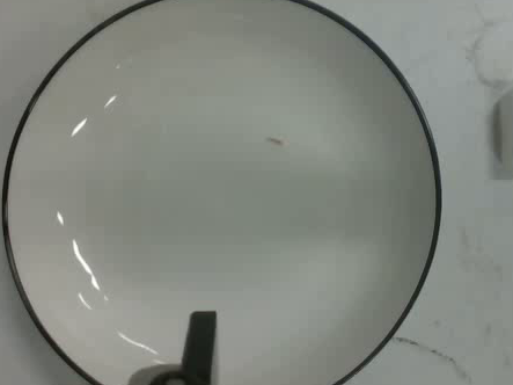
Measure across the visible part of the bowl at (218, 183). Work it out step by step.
Real size ≈ 18.7 cm
Edge pixels: (5, 168), (439, 217)
Size in pixels = √((439 - 5)² + (217 - 168)²) = 437 px
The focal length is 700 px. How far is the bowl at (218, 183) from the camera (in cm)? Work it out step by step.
Depth = focal length · real size / size in pixels = 700 · 18.7 / 437 = 30.0 cm
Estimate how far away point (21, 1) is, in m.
0.341
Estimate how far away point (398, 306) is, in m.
0.297
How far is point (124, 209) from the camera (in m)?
0.319
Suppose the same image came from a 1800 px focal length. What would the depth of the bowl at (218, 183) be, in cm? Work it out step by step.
Depth = focal length · real size / size in pixels = 1800 · 18.7 / 437 = 77.0 cm
